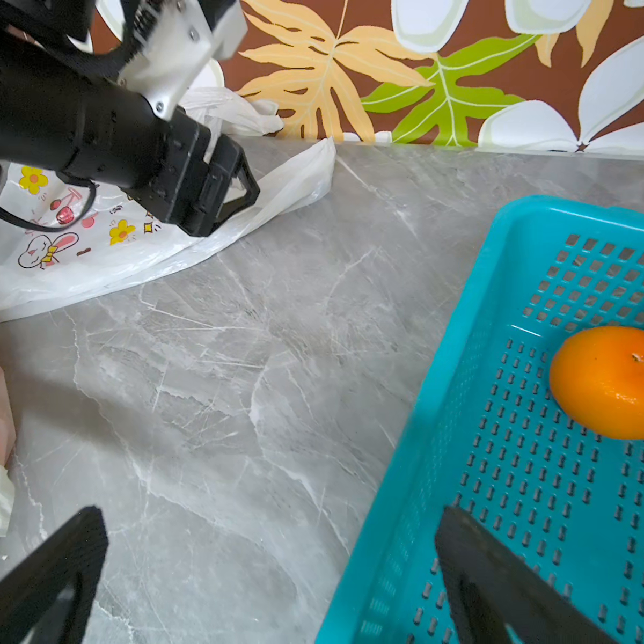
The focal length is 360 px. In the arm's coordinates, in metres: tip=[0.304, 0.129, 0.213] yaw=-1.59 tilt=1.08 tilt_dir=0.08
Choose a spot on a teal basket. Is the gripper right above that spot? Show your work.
Teal basket: pixel (497, 502)
Spot straight below the gripper: (318, 570)
Offset right in the image ~ 0.130 m
Offset up in the image ~ 0.039 m
Image right, in the arm's axes = (cos(yaw), sin(yaw)) = (cos(-1.59), sin(-1.59)) = (-0.019, -1.000)
Image up, in the arm's axes = (-sin(yaw), cos(yaw)) = (1.000, -0.019)
Move = offset right * image right + offset up * image up = 0.130 * (-0.019, -1.000) + 0.039 * (1.000, -0.019) = (0.037, -0.131) m
Goal = tip + move = (0.304, 0.129) + (0.037, -0.131) = (0.341, -0.002) m
Length of the move = sqrt(0.037**2 + (-0.131)**2) = 0.136 m
Lined up (within 0.02 m)? 0.136 >= 0.02, so no
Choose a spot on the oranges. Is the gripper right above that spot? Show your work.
Oranges: pixel (623, 381)
Spot straight below the gripper: (318, 570)
Offset right in the image ~ 0.210 m
Offset up in the image ~ 0.096 m
Image right, in the arm's axes = (cos(yaw), sin(yaw)) = (cos(-1.59), sin(-1.59)) = (-0.019, -1.000)
Image up, in the arm's axes = (-sin(yaw), cos(yaw)) = (1.000, -0.019)
Move = offset right * image right + offset up * image up = 0.210 * (-0.019, -1.000) + 0.096 * (1.000, -0.019) = (0.092, -0.212) m
Goal = tip + move = (0.304, 0.129) + (0.092, -0.212) = (0.396, -0.083) m
Length of the move = sqrt(0.092**2 + (-0.212)**2) = 0.231 m
Lined up (within 0.02 m)? 0.231 >= 0.02, so no
